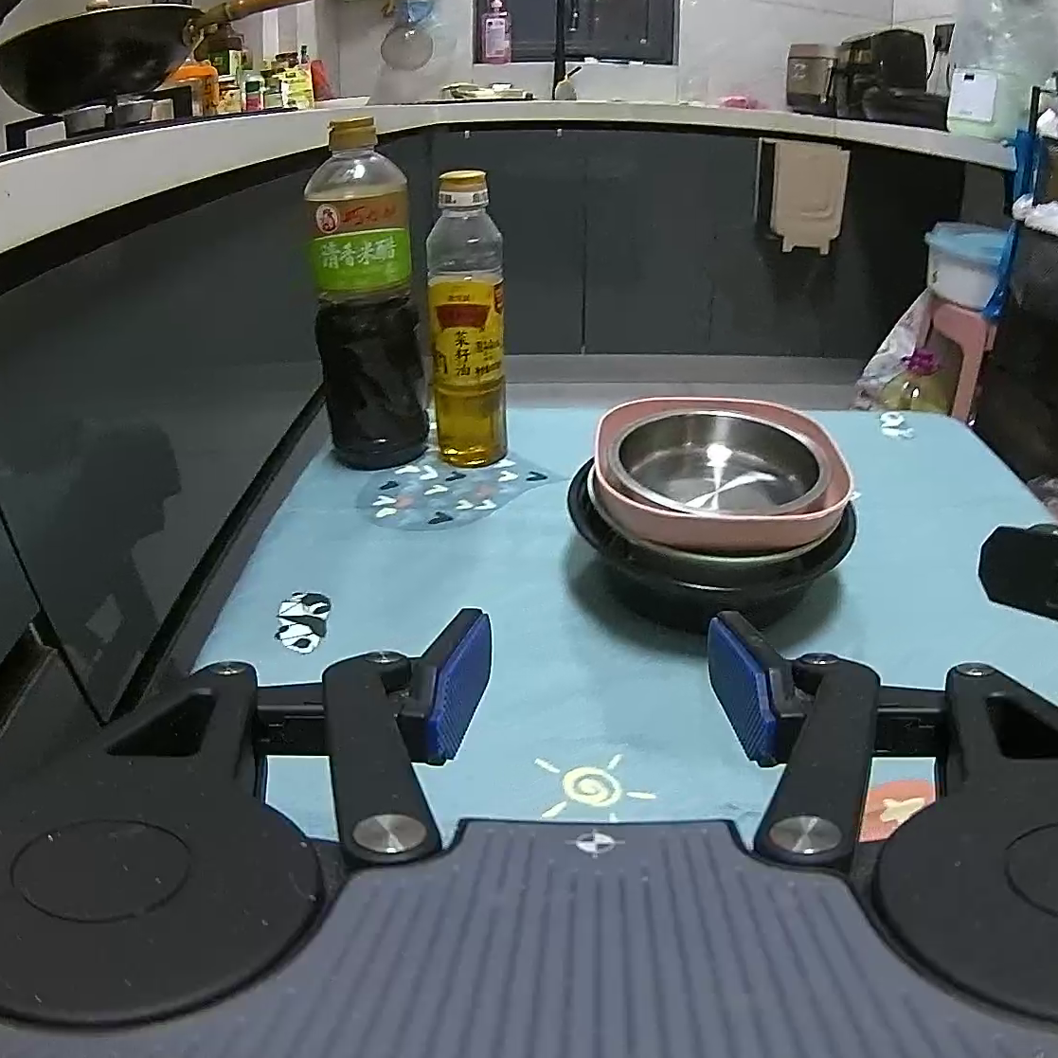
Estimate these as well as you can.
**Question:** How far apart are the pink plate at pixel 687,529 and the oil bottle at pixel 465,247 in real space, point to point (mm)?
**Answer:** Approx. 260 millimeters

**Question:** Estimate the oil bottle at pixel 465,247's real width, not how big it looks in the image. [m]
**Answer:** Approx. 0.054 meters

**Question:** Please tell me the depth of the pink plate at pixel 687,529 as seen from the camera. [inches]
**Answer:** Approx. 13.8 inches

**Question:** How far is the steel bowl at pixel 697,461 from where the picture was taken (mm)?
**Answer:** Approx. 442 millimeters

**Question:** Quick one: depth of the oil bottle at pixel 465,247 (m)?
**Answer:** Approx. 0.475 meters

